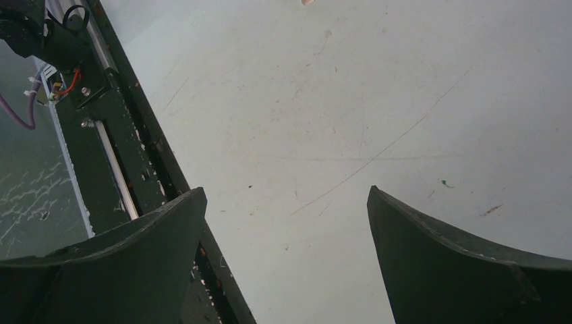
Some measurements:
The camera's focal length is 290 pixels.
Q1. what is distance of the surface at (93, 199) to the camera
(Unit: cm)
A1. 41.3 cm.

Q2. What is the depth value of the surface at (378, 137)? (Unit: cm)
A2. 33.2 cm.

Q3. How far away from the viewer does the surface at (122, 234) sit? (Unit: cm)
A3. 8.7 cm.

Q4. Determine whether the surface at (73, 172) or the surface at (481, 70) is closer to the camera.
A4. The surface at (481, 70).

